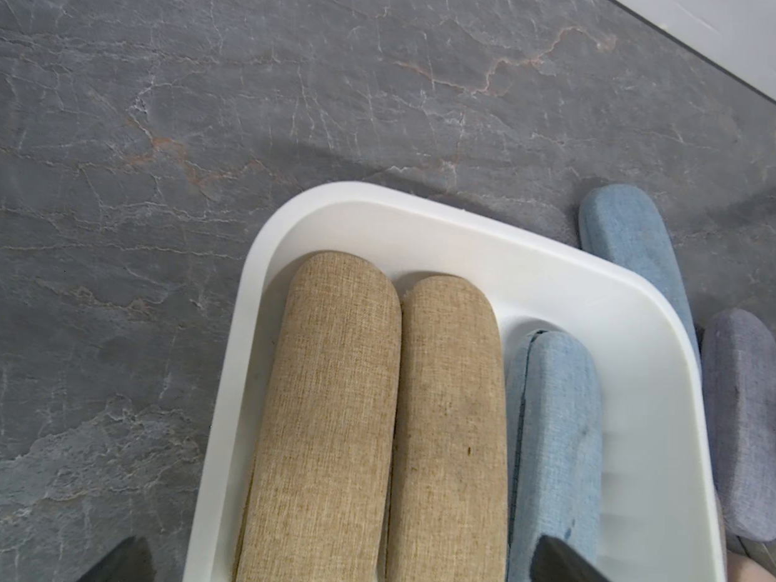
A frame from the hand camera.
> Please report the distance between the fingertips and the white storage bin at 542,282.
A: 13.1 inches B: 7.1 inches
B
> Relative to the gripper, how far over to the left or right is the blue fabric case at 554,394?
A: 4.6 inches to the left B: 4.6 inches to the right
B
> What distance is the blue fabric case at 554,394 from the camera at?
A: 17.6 inches B: 9.2 inches
B
